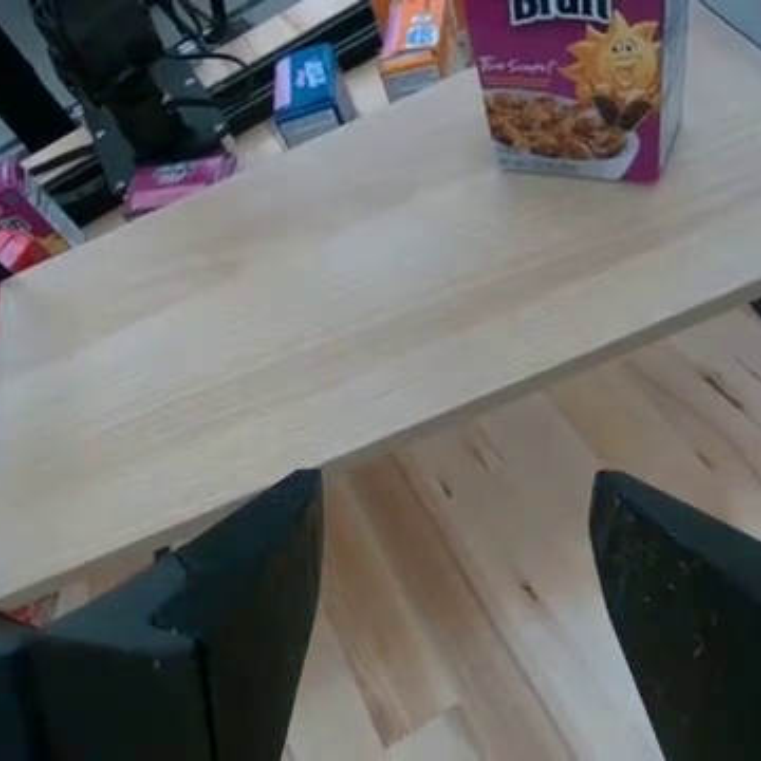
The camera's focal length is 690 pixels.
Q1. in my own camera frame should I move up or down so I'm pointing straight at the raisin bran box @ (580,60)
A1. Go up to aim at the raisin bran box @ (580,60).

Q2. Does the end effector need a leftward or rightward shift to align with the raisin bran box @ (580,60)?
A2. Right, judging by the image.

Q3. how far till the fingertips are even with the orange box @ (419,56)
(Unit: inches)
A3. 15.3 in ahead.

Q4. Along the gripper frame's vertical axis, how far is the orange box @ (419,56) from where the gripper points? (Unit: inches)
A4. The up/down move of the end effector in its own frame that lines it up with the orange box @ (419,56) is 3.9 in up.

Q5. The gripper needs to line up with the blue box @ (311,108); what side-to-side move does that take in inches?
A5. From here, 2.6 in to the left.

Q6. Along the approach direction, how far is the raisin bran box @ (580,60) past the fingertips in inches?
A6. 7.4 in forward.

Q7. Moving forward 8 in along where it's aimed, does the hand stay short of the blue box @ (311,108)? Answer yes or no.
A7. Yes.

